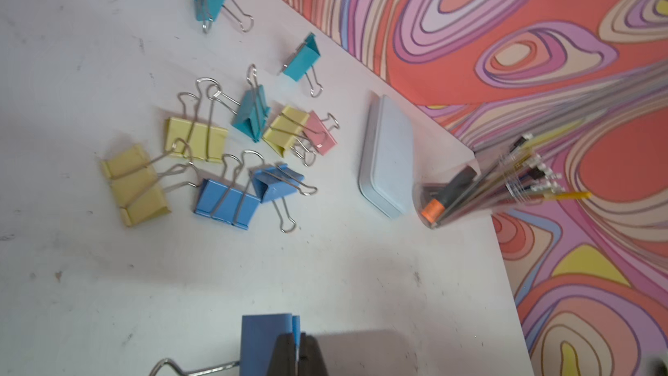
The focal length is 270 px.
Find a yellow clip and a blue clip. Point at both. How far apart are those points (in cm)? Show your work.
Yellow clip: at (282, 132), depth ≈ 30.8 cm
Blue clip: at (274, 179), depth ≈ 28.2 cm
Difference across the image ≈ 5.2 cm
Depth difference = 30.8 − 28.2 = 2.6 cm
Straight-line distance = √(difference across the image² + depth difference²) = √(5.2² + 2.6²) = 5.8 cm
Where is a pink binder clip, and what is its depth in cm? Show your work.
Pixel: (317, 132)
Edge pixels: (310, 113), (334, 145)
Span in the image = √((334 − 310)² + (145 − 113)²) = 40 px
Actual span ≈ 4.9 cm
Distance from the camera = focal length × actual span / span in the image = 270 × 4.9 / 40 = 33.1 cm
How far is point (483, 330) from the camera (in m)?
0.48
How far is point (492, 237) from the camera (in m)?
0.64
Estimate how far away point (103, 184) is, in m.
0.21
